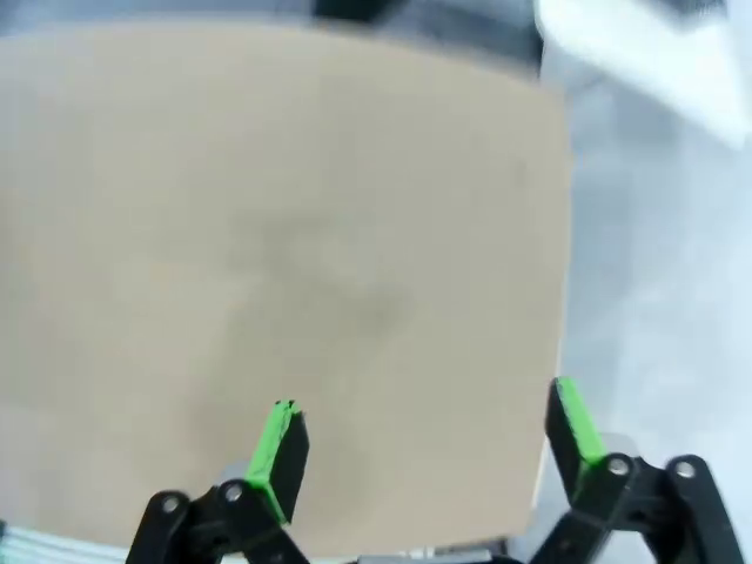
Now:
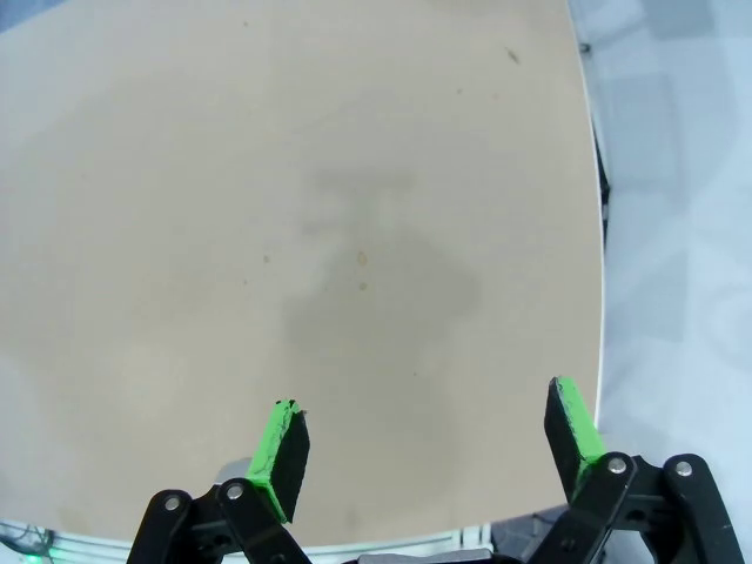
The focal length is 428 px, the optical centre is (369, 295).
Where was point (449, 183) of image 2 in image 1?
[462, 264]
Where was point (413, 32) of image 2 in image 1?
[455, 131]
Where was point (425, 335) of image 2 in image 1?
[424, 383]
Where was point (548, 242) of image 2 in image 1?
[528, 321]
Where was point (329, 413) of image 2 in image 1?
[335, 439]
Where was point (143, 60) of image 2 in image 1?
[216, 92]
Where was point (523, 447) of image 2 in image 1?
[486, 483]
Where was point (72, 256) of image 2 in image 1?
[110, 261]
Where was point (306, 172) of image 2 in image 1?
[350, 234]
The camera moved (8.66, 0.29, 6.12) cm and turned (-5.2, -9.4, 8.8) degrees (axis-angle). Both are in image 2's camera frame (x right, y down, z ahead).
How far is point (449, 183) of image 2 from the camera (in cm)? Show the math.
Same point in image 1: (462, 264)
Lens distortion: small
With the camera's turn undone = (462, 264) rotated by (5.2, 9.4, -8.8) degrees = (531, 202)
Shift in x = 531 - 449 = 82 px
Pixels from centre = 531 - 369 = 162 px
Depth = (focal length * move right - pixels from centre * move ahead) / shift = (428 * 8.66 - 162 * 6.12) / 82 = (3706.48 - 991.44) / 82 = 2715.04 / 82 = 33.1 cm
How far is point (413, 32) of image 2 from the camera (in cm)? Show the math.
Same point in image 1: (455, 131)
Lens distortion: too large to triangulate
Estimated depth: about 31.8 cm
